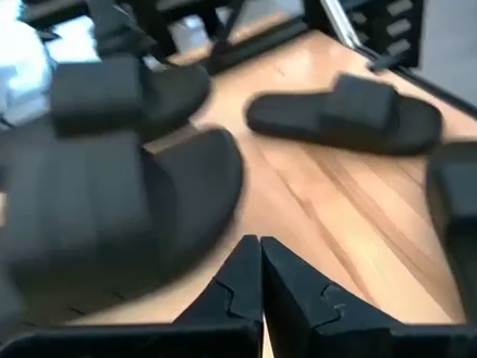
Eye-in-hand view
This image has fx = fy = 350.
1. For the strap seen at (361, 108) to reach the location of the dark slide seen at (109, 231), what distances along the camera's left/right, up/down and forward/back are needed?
A. 22.0 cm left, 11.6 cm down and 22.3 cm back
B. 22.0 cm left, 11.6 cm up and 22.3 cm back
C. 22.0 cm right, 11.6 cm up and 22.3 cm back
D. 22.0 cm right, 11.6 cm down and 22.3 cm back
A. 22.0 cm left, 11.6 cm down and 22.3 cm back
2. If the fingers spread to 17 cm, is the strap seen at (361, 108) too wide for them?
A. No
B. Yes
A. No
